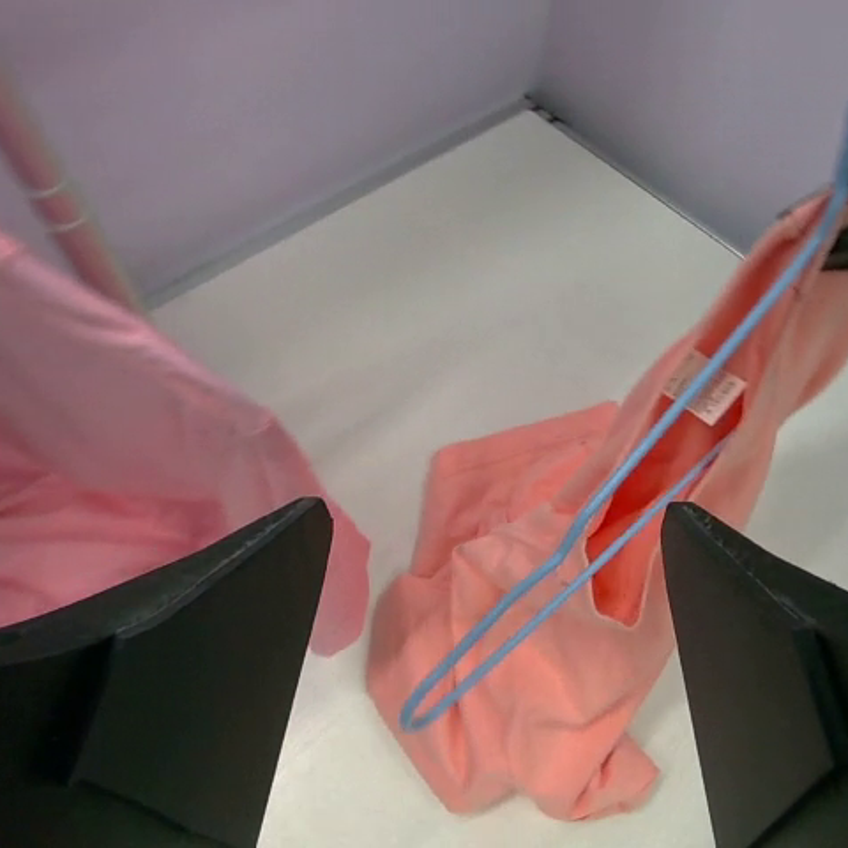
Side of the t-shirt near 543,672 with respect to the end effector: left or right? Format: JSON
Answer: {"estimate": "right"}
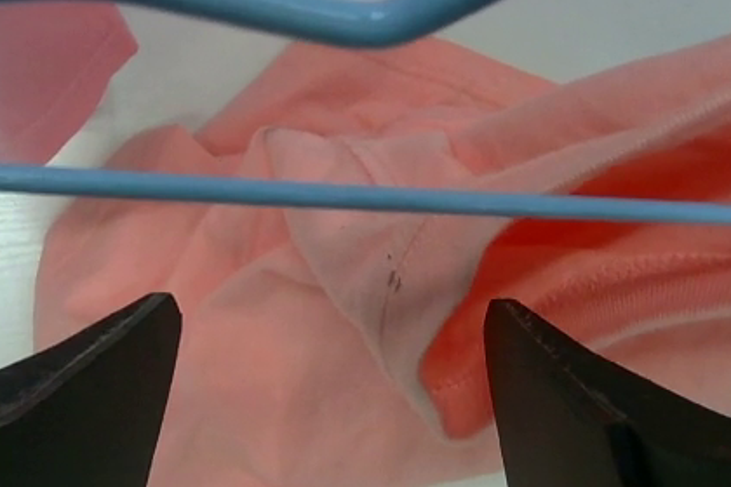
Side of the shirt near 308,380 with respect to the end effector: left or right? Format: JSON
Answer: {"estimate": "left"}
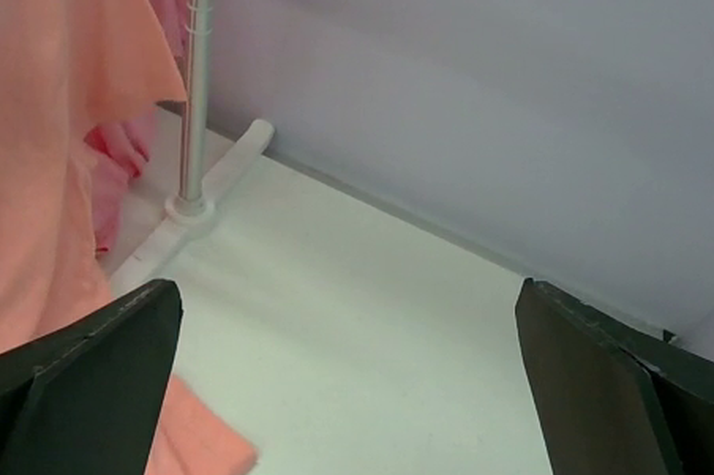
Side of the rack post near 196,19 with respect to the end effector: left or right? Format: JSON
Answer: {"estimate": "left"}
